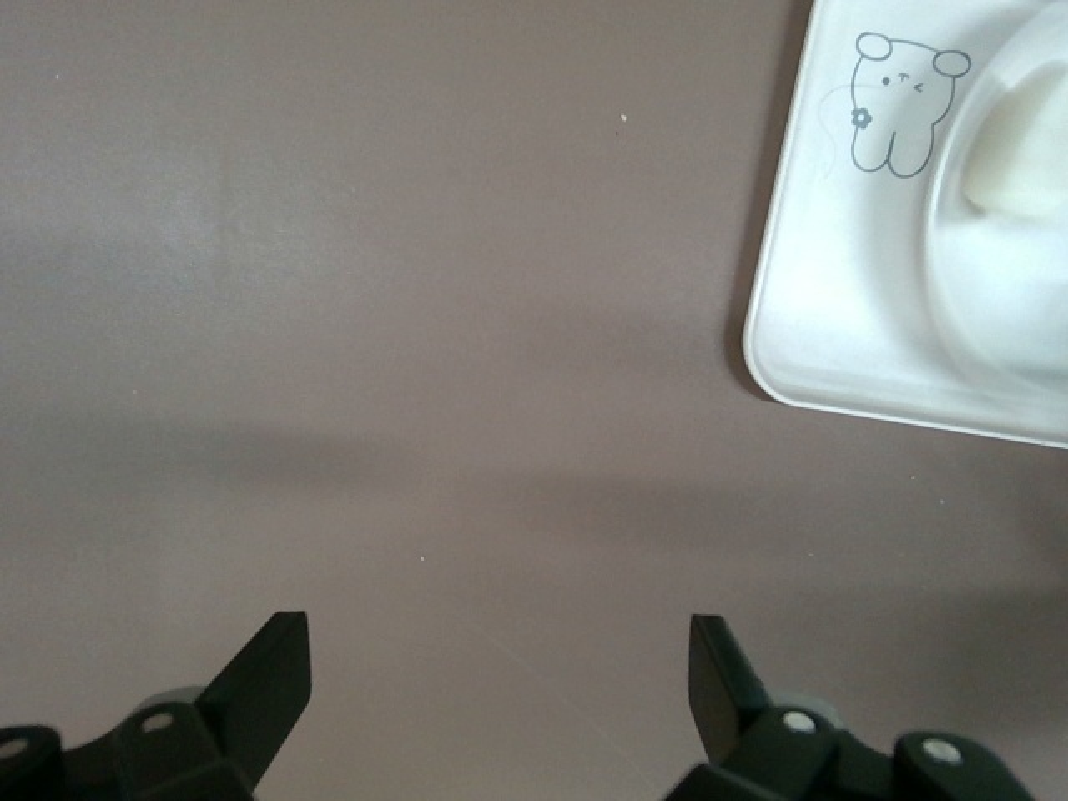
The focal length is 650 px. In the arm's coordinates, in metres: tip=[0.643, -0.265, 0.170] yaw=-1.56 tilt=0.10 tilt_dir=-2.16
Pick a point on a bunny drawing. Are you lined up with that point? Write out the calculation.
Bunny drawing: at (893, 104)
Spot straight below the gripper: (491, 479)
Gap right in the picture ≈ 0.204 m
Gap up in the picture ≈ 0.185 m
Picture right, in the arm's axes = (cos(yaw), sin(yaw)) = (cos(-1.56), sin(-1.56)) = (0.011, -1.000)
Picture up, in the arm's axes = (-sin(yaw), cos(yaw)) = (1.000, 0.011)
Move = gap right * picture right + gap up * picture up = 0.204 * (0.011, -1.000) + 0.185 * (1.000, 0.011) = (0.187, -0.202) m
New position = tip + move = (0.643, -0.265) + (0.187, -0.202) = (0.830, -0.467) m
Length of the move = sqrt(0.187^2 + (-0.202)^2) = 0.275 m
Lined up (within 0.02 m)? 0.275 >= 0.02, so no
